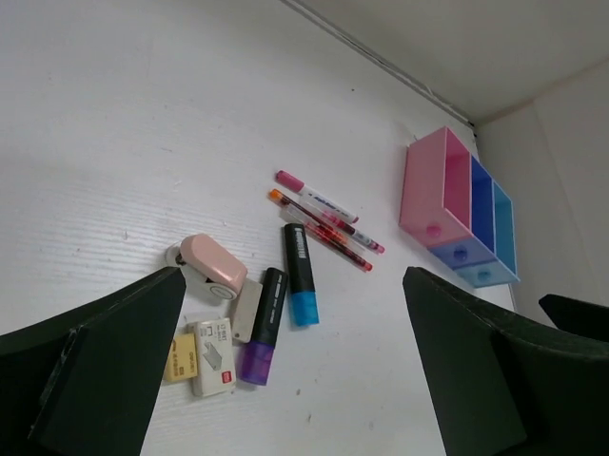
<question>For my depth test, please say which of the spot at (x=347, y=338) and the spot at (x=497, y=84) is the farther object.</question>
<answer>Probably the spot at (x=497, y=84).</answer>
<question>How far is the purple-capped marker near (x=262, y=328) from me, looking through this camera?</question>
<answer>Close to 32 cm.</answer>
<question>For this image, determine the depth of the blue-capped marker near (x=302, y=275).</question>
<answer>About 36 cm from the camera.</answer>
<question>From this vantage point, how far off is the spot at (x=128, y=184)?</question>
<answer>29 cm from the camera.</answer>
<question>Is the spot at (x=558, y=142) nearer the camera than the spot at (x=290, y=351) is?</question>
<answer>no</answer>
<question>Work out how far the spot at (x=242, y=330) is from the camera's viewpoint.</question>
<answer>31 cm or so.</answer>
<question>please estimate depth for the spot at (x=265, y=379)</question>
<answer>The spot at (x=265, y=379) sits about 31 cm away.</answer>
